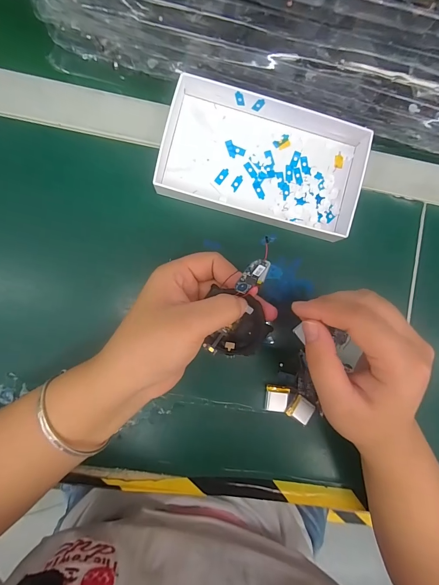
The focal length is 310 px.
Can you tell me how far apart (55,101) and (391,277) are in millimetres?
443

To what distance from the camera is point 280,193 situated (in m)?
0.287

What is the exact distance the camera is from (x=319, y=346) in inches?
7.48

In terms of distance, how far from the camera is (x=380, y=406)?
178mm

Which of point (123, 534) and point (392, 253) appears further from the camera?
point (392, 253)

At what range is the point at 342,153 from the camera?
29.0 cm

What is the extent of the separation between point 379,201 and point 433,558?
0.292 metres

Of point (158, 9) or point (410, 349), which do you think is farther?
point (158, 9)

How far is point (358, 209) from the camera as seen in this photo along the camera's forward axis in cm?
29.7

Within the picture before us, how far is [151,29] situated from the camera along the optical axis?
0.240m

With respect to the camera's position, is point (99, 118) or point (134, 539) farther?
point (99, 118)

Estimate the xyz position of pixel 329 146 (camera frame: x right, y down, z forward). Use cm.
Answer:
(10.4, -13.8, 28.9)

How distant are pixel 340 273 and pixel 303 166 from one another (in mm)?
107

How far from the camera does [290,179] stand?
0.288 metres

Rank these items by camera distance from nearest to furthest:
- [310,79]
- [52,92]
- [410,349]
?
[410,349] < [310,79] < [52,92]

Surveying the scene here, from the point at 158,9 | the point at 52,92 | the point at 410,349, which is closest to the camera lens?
the point at 410,349

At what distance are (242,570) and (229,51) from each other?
0.417 meters

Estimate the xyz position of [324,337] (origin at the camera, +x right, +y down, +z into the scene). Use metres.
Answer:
(0.065, 0.028, 0.189)

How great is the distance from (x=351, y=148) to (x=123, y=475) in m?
0.364

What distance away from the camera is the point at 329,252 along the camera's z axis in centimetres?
29.3

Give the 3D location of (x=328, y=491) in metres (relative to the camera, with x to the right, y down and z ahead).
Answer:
(0.101, 0.183, 0.282)

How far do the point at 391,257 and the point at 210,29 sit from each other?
25.0 cm

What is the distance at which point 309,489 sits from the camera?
280mm
